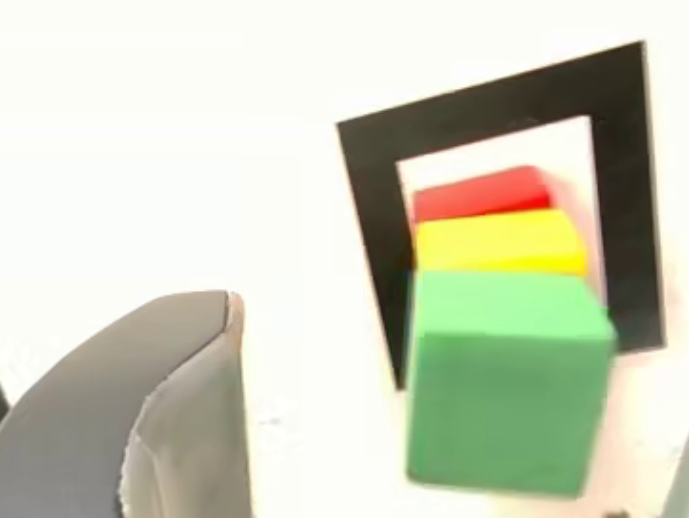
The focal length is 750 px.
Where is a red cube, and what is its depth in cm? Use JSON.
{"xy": [480, 195], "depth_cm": 23.6}
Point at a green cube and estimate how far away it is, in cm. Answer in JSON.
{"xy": [503, 379], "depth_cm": 16.1}
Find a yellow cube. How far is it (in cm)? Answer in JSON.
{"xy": [499, 246], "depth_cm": 19.4}
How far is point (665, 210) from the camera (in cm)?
24.7
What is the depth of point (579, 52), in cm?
23.2
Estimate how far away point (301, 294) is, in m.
0.29
